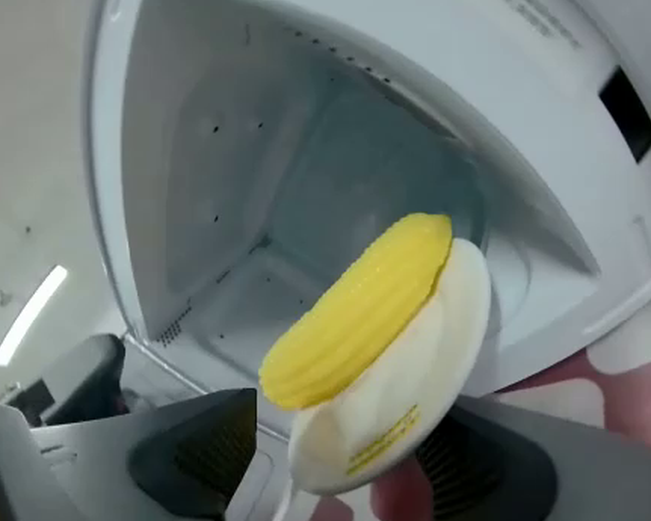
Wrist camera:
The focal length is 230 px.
The spot at pixel (x=511, y=325) sits 7.9 cm from the camera.
As far as I can tell, the spot at pixel (x=224, y=313) is 28.0 cm from the camera.
The camera is separated from the spot at pixel (x=194, y=366) by 21.4 cm.
The Euclidean distance from the spot at pixel (x=136, y=204) to the spot at pixel (x=293, y=316) measures 26.8 cm.
